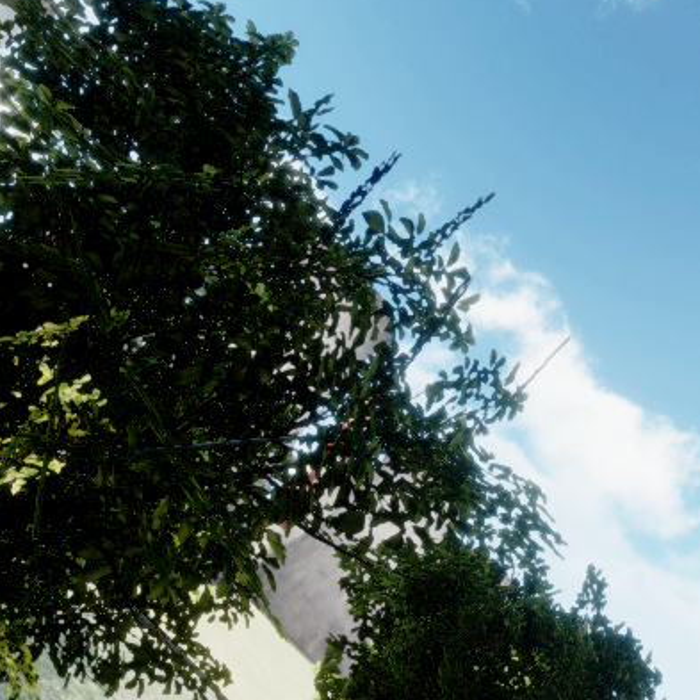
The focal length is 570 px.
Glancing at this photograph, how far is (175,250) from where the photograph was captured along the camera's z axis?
4.08 meters

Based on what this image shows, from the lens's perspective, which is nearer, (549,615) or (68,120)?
(68,120)

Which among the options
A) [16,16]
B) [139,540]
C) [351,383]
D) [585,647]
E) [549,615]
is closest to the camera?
[351,383]

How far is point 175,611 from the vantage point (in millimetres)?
6097

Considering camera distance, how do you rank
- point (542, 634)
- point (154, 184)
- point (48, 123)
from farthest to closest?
point (542, 634), point (48, 123), point (154, 184)

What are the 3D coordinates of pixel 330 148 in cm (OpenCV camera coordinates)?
(-11, -136, 374)

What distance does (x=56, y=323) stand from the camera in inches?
210

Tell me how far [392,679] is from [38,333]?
39.7ft

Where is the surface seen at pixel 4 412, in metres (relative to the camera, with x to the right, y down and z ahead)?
(-3.01, 0.51, 5.53)

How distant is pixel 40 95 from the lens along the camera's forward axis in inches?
180

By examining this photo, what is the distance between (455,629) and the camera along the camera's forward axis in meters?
12.5

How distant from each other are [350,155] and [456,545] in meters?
3.07

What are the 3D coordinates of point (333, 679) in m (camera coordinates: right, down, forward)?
(-0.35, 11.44, 21.35)

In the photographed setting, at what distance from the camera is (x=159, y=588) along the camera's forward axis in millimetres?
5017

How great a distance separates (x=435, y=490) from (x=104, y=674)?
132 inches

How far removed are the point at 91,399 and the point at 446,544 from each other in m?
10.6

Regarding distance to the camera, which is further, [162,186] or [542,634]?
[542,634]

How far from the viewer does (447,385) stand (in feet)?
21.9

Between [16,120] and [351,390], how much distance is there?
3.61 m

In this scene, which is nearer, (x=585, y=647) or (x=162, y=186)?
(x=162, y=186)

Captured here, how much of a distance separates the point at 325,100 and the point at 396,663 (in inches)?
469

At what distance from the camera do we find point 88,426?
558 centimetres

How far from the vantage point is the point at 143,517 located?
17.0 feet
